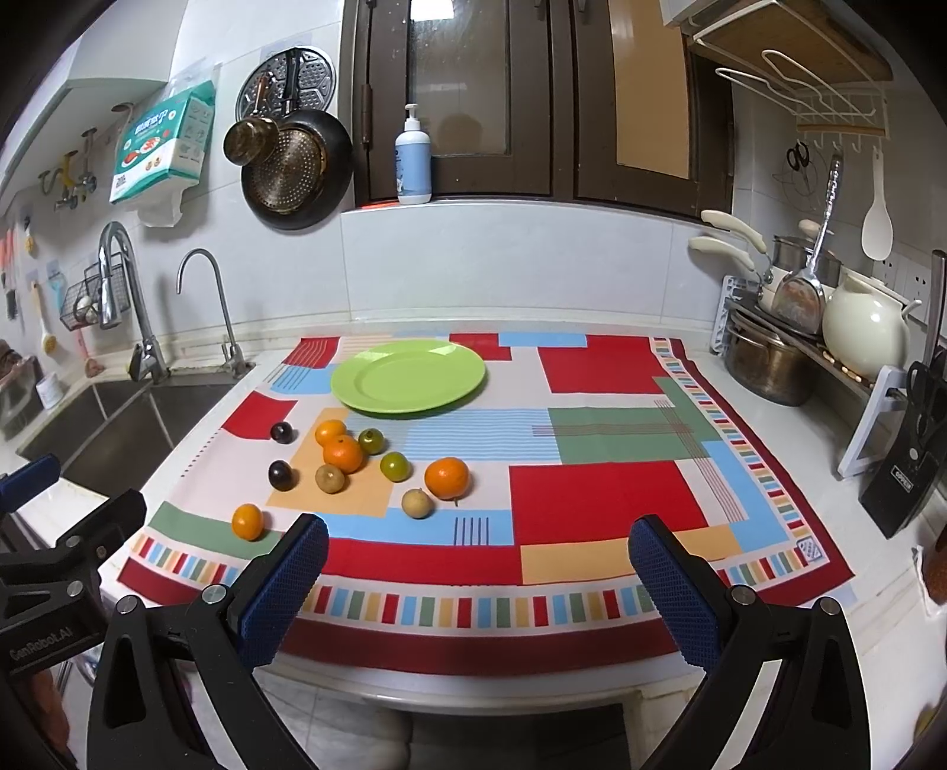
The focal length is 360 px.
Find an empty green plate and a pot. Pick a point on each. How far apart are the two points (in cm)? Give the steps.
Empty green plate: pixel (408, 377), depth ≈ 51.7 cm
Pot: pixel (766, 365), depth ≈ 45.5 cm
Gap in the image plane ≈ 57.1 cm
Depth gap = 51.7 - 45.5 = 6.2 cm
Straight-line distance = √(gap in the image plane² + depth gap²) = √(57.1² + 6.2²) = 57.4 cm
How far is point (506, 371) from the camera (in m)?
0.541
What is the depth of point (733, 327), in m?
0.526
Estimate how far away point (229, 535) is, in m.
0.266
